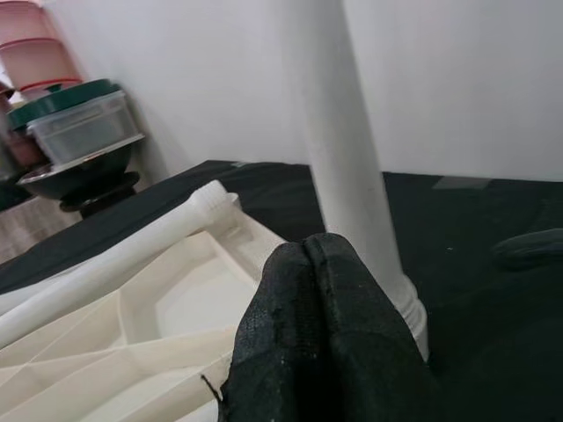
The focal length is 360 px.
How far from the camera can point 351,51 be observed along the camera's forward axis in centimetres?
17.4

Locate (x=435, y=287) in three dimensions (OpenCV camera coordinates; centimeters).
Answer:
(12.3, 6.3, 29.2)

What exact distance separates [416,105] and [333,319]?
17.22 inches

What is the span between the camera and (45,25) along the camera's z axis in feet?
3.596

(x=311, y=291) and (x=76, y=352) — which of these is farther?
(x=76, y=352)

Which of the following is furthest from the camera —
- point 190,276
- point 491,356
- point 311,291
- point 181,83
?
point 181,83

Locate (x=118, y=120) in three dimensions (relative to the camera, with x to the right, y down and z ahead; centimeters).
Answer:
(-45.2, -24.5, 97.2)

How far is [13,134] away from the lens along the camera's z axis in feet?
3.535

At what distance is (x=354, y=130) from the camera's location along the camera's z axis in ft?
0.590

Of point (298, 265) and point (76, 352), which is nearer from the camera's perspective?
point (298, 265)

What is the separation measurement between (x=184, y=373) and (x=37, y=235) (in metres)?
1.052

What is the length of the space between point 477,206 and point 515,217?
41 mm

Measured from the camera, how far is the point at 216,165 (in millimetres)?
814

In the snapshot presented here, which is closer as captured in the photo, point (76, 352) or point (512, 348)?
point (512, 348)

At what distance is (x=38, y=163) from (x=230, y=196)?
96.4 cm

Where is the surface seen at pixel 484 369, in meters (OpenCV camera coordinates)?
(0.122, 0.097, 0.220)

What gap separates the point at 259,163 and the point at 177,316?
46.0 cm

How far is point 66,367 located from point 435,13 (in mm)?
478

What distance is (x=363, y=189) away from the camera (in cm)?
19.1

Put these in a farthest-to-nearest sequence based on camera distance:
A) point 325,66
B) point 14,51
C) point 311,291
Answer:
point 14,51 > point 325,66 > point 311,291

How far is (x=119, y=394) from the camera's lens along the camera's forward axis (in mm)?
248

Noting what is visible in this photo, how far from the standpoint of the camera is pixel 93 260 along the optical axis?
0.379 m

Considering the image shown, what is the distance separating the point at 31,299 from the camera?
34.9cm
